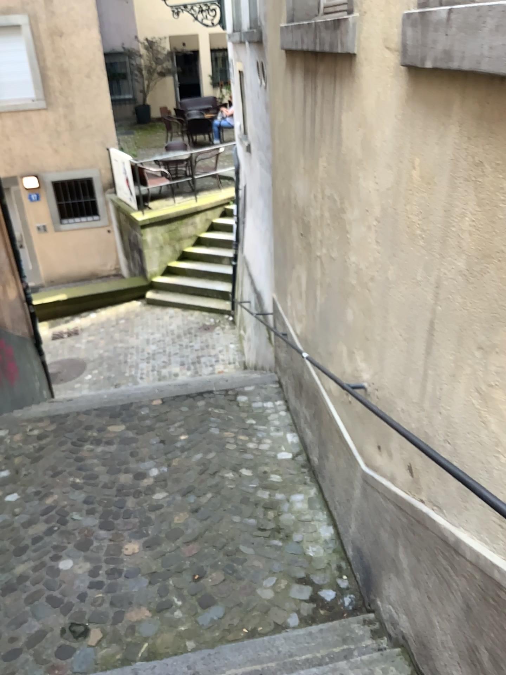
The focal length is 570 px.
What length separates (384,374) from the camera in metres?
2.29

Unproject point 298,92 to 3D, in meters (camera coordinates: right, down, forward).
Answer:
(0.26, -1.32, 3.15)

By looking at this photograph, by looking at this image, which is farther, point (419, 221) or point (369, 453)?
point (369, 453)

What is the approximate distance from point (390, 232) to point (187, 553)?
224cm

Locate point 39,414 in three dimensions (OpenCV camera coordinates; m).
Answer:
(-1.79, 0.70, 4.75)

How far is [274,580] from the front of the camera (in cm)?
307

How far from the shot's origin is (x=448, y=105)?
150 centimetres

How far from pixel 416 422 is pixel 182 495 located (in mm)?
2148

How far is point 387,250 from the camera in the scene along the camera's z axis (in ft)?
6.89

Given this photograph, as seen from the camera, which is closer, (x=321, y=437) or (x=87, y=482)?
(x=321, y=437)

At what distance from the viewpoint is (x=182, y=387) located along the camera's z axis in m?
4.95

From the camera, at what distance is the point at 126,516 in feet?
11.7

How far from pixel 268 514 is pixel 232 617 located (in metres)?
0.76

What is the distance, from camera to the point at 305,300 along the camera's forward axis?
3572mm

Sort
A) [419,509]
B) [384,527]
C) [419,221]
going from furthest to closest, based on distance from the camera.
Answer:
[384,527]
[419,509]
[419,221]

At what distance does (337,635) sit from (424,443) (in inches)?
50.5

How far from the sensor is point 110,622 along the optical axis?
2889 mm

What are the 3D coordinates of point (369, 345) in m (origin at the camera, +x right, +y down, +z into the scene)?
(0.51, 0.07, 2.45)

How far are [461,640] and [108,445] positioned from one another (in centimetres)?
307

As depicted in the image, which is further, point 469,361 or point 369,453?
point 369,453

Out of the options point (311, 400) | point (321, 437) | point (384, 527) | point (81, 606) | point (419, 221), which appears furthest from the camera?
point (311, 400)

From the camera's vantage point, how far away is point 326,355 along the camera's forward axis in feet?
10.4

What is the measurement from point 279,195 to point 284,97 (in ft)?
2.02
